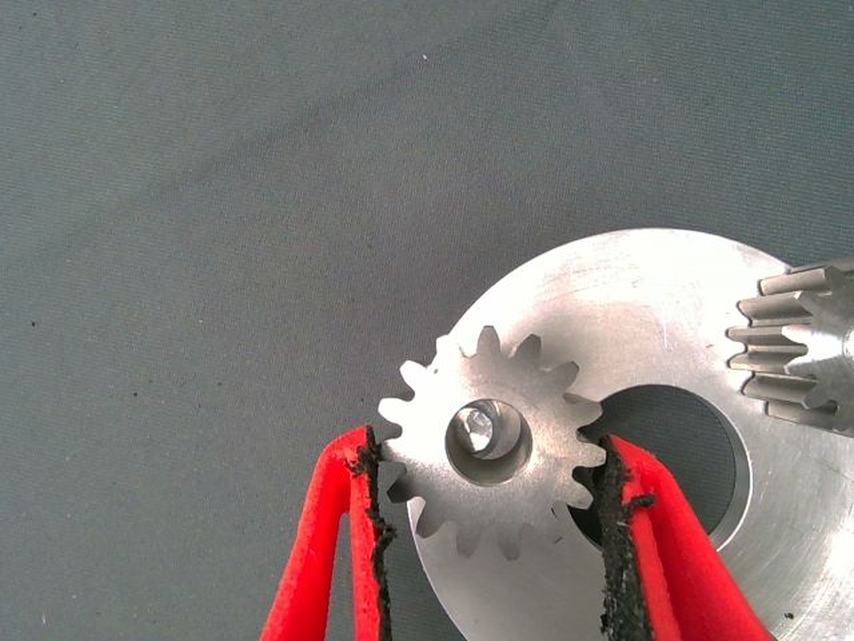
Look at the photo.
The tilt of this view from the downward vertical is 5°.
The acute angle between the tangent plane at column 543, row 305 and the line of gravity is 88°.
